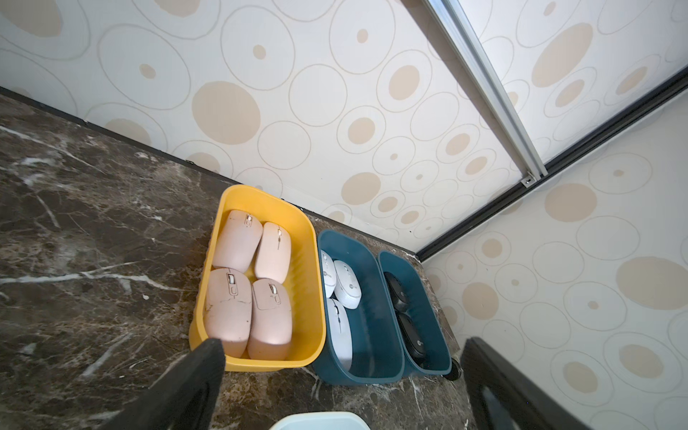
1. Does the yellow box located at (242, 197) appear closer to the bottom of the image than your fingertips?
No.
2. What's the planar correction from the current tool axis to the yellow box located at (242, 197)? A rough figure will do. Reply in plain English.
In the gripper's frame, pointing the fingers straight at the yellow box located at (242, 197) calls for a shift of 16 cm to the left and 7 cm down.
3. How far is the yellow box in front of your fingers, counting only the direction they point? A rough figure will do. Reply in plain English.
30 cm or so.
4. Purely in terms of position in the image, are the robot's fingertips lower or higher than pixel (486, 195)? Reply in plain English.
The robot's fingertips are lower in the image.
